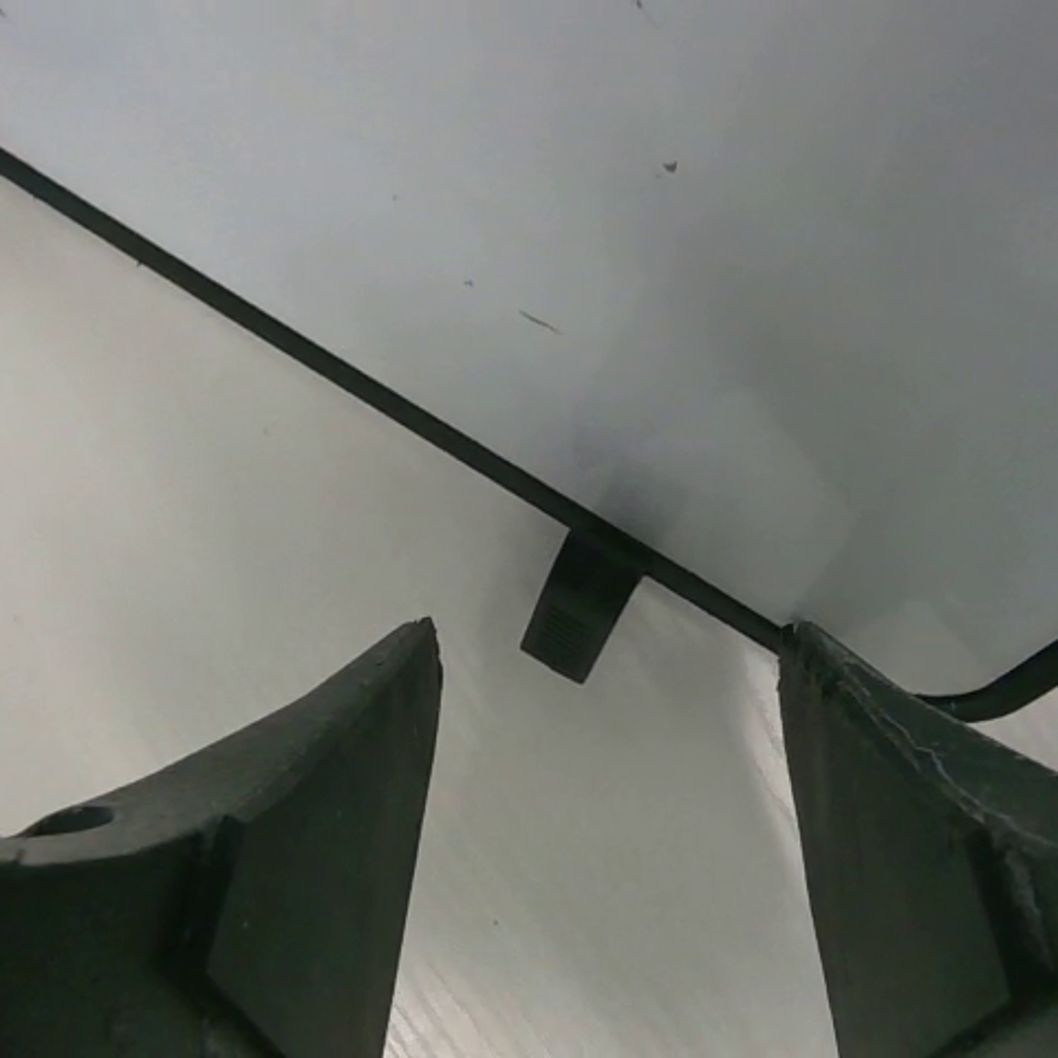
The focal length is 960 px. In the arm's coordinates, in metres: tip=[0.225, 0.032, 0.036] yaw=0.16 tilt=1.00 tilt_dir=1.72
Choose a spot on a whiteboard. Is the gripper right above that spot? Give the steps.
Whiteboard: pixel (922, 265)
Going straight down, the gripper lands at: (606, 639)
Gap right in the picture ≈ 0.035 m
Gap up in the picture ≈ 0.041 m
Picture right, in the arm's axes = (cos(yaw), sin(yaw)) = (cos(0.16), sin(0.16)) = (0.987, 0.159)
Picture up, in the arm's axes = (-sin(yaw), cos(yaw)) = (-0.159, 0.987)
Move = gap right · picture right + gap up · picture up = 0.035 · (0.987, 0.159) + 0.041 · (-0.159, 0.987) = (0.028, 0.046) m
Goal = tip + move = (0.225, 0.032) + (0.028, 0.046) = (0.253, 0.078) m
Distance to move = √(0.028² + 0.046²) = 0.054 m
Lined up (within 0.02 m)? 0.054 ≥ 0.02, so no
